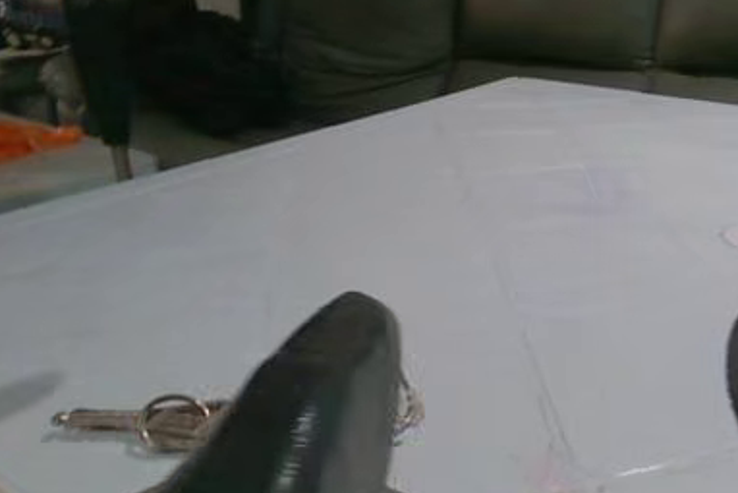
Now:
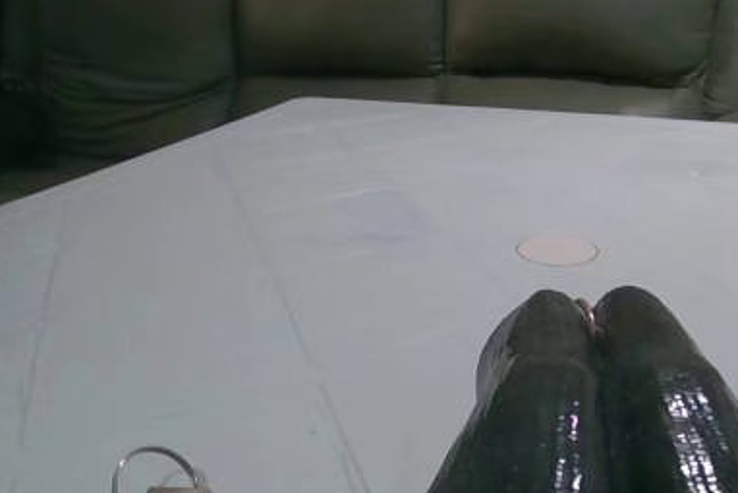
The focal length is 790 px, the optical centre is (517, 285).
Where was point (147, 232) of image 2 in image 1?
[374, 182]
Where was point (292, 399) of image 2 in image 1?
[497, 340]
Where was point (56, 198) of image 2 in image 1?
[299, 145]
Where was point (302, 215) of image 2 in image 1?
[512, 181]
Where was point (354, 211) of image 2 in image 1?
[562, 183]
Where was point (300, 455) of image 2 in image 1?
[501, 389]
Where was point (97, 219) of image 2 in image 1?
[332, 166]
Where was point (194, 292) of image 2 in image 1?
[412, 237]
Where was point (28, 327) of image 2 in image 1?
[272, 249]
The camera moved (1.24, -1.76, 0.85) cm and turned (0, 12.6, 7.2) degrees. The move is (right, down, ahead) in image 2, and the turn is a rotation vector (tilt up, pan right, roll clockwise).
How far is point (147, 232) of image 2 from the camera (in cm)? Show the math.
In image 1: (374, 182)
Lens distortion: small
Without the rotation = (374, 182) rotated by (0, -12.6, -7.2) degrees = (171, 206)
Disparity in y = 206 - 232 = -26 px
Pixels from centre = 206 - 285 = -79 px
Depth = (focal length · move down - pixels from centre · move ahead) / disparity = (790 · (-1.76) - (-79) · 0.85) / (-26) = (-1390.4 - (-67.15)) / (-26) = -1323.25 / (-26) = 50.9 cm
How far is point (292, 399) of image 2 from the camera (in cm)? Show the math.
In image 1: (497, 340)
Lens distortion: small
Without the rotation = (497, 340) rotated by (0, -12.6, -7.2) degrees = (327, 355)
Disparity in y = 355 - 399 = -44 px
Pixels from centre = 355 - 285 = 70 px
Depth = (focal length · move down - pixels from centre · move ahead) / disparity = (790 · (-1.76) - 70 · 0.85) / (-44) = (-1390.4 - 59.5) / (-44) = -1449.9 / (-44) = 33.0 cm
